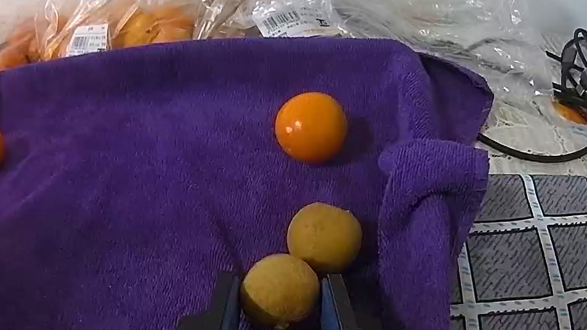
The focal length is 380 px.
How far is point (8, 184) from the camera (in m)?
0.198
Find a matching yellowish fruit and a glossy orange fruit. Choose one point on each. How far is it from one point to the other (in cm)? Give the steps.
Matching yellowish fruit: pixel (324, 236), depth ≈ 13.0 cm
Glossy orange fruit: pixel (310, 127), depth ≈ 16.6 cm
Offset in the image plane ≈ 4.4 cm
Depth offset = 16.6 − 13.0 = 3.6 cm
Straight-line distance = √(offset in the image plane² + depth offset²) = √(4.4² + 3.6²) = 5.7 cm
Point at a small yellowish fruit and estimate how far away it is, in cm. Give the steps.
Pixel: (280, 291)
Opposite edges: (245, 277), (317, 304)
Apparent size = √((317 − 245)² + (304 − 277)²) = 77 px
Physical size ≈ 2.4 cm
Distance = focal length × physical size ÷ apparent size = 380 × 2.4 ÷ 77 = 11.8 cm
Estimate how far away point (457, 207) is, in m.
0.119
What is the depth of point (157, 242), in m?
0.159
